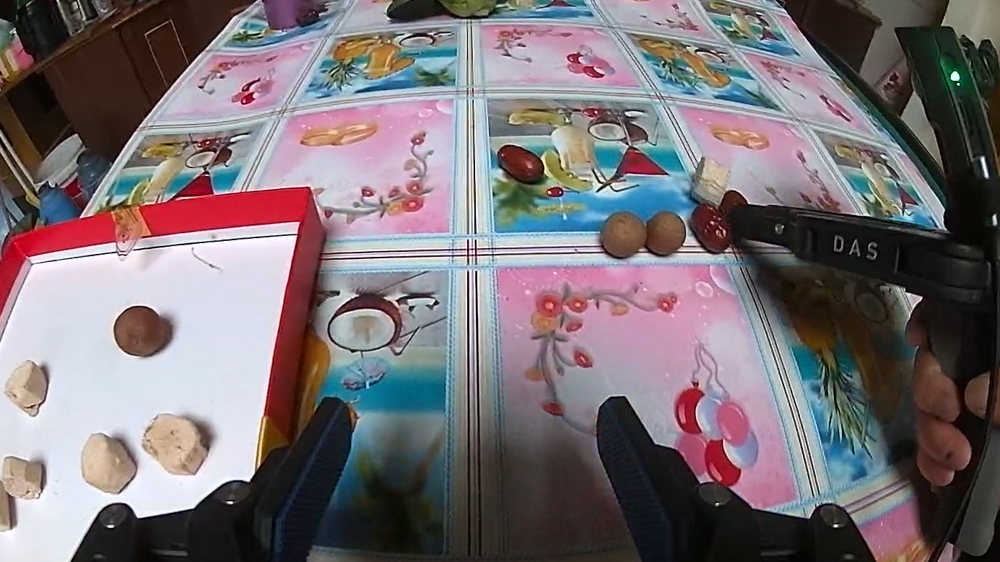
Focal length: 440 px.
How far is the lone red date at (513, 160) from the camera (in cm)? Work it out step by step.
Actual span ≈ 3.0 cm
Edges: (496, 152), (544, 176)
Span in pixels = sqrt((544 - 496)^2 + (176 - 152)^2) = 54 px
Depth = focal length * actual span / span in pixels = 440 * 3.0 / 54 = 24.4 cm
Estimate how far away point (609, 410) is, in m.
0.105
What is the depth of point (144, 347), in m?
0.158
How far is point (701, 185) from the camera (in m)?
0.217
